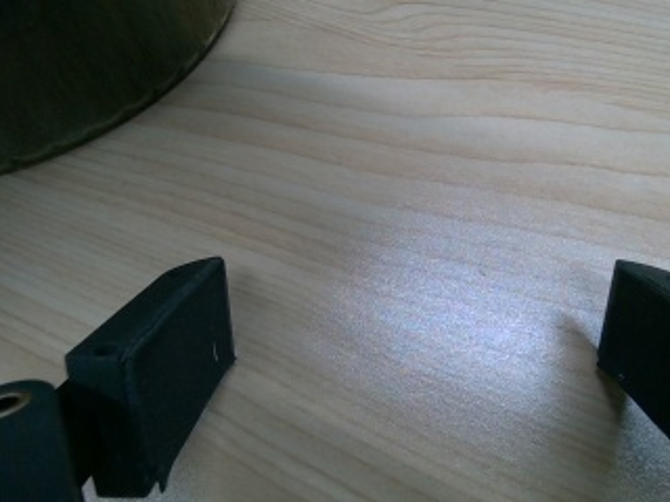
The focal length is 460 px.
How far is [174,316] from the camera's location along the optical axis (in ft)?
0.230

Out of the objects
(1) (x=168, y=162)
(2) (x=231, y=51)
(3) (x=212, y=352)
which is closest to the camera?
(3) (x=212, y=352)

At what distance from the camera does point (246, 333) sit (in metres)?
0.105

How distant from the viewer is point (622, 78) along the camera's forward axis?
0.446ft

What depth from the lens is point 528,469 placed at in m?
0.087

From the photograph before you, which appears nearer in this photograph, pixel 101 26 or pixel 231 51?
pixel 101 26

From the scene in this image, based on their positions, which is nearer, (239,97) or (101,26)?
(101,26)

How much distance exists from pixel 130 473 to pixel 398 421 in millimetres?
51

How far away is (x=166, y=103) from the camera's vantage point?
14.2cm

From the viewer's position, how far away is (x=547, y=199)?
0.383ft

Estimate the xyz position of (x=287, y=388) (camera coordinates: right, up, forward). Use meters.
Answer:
(-0.010, -0.029, 0.099)

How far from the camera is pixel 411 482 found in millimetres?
88

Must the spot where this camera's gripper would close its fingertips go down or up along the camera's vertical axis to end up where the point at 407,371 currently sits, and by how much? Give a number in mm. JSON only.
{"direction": "down", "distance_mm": 20}

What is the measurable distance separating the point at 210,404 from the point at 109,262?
46 mm

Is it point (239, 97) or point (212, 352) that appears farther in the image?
point (239, 97)

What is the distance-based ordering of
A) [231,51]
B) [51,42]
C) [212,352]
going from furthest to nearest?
[231,51] > [51,42] > [212,352]

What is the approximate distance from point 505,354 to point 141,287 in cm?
8.6

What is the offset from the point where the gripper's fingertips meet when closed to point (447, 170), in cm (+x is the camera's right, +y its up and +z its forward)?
(1.2, 2.9, 1.2)

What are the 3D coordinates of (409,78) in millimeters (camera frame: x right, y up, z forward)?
(24, 54, 141)

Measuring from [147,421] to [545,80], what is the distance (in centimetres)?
14.0

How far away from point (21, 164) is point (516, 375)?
0.455 ft

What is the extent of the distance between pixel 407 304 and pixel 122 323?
0.061 meters

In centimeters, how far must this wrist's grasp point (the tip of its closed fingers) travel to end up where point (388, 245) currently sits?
1.0

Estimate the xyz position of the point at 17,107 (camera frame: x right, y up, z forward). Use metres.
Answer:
(-0.077, 0.035, 0.117)

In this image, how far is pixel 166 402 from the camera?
0.068 meters

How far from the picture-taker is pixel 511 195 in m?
0.118

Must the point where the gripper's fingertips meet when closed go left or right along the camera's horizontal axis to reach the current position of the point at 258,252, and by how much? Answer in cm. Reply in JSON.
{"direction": "left", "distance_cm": 3.7}
